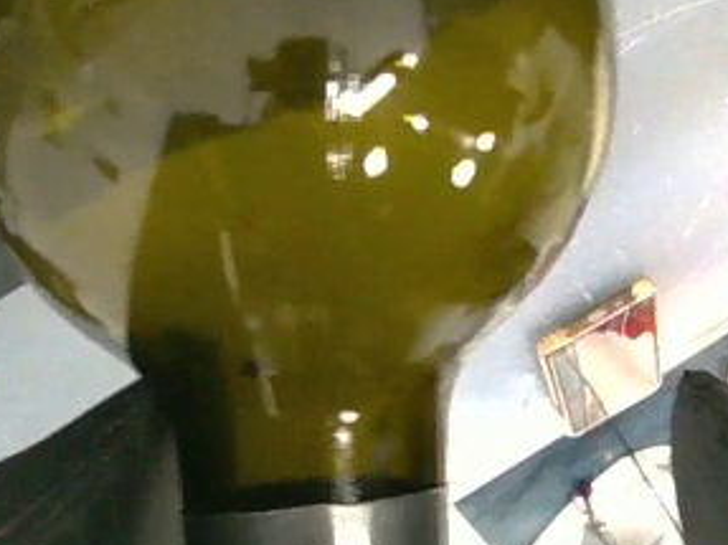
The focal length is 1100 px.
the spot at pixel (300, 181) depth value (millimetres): 100
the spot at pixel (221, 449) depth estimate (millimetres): 112
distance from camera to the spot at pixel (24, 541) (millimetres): 87
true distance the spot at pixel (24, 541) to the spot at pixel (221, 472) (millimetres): 27
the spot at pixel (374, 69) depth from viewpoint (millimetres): 98
